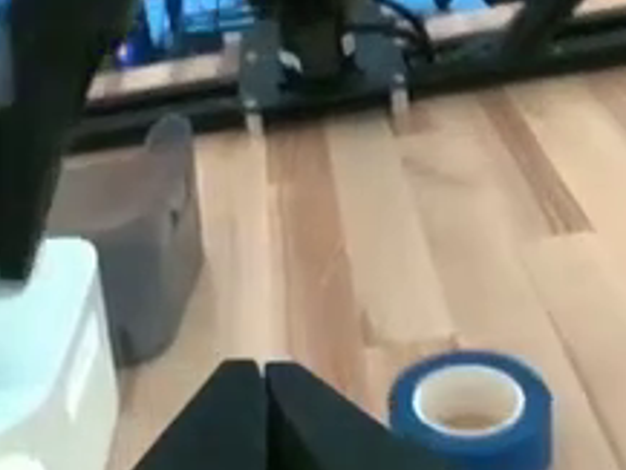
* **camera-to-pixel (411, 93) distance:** 706 mm
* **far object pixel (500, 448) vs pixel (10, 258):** pixel (500, 448)
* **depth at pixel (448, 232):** 541 mm
